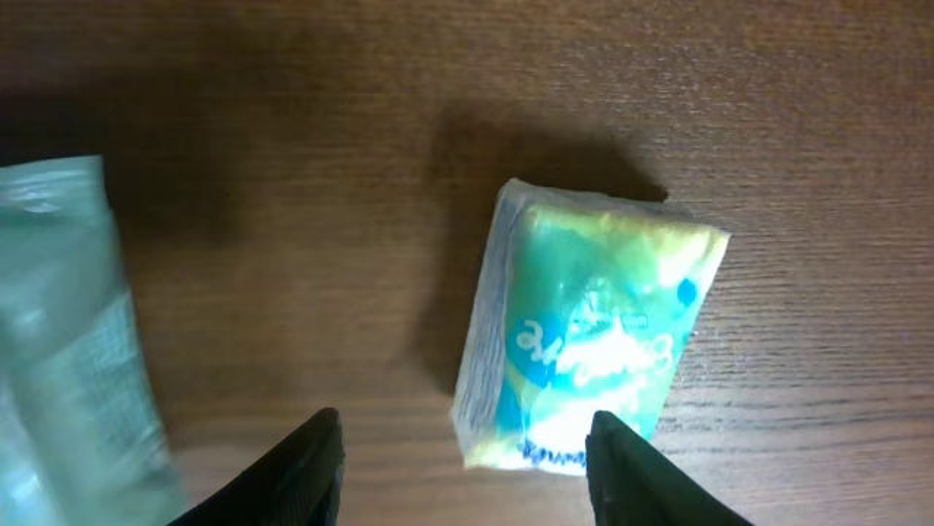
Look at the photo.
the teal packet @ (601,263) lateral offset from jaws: Right: 0.031 m
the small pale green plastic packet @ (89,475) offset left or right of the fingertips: Left: 0.088 m
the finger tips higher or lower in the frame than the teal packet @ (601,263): Lower
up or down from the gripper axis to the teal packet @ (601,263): Up
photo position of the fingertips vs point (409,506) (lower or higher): Higher
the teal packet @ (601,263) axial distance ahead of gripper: 0.023 m
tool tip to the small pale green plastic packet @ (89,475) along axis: 0.007 m
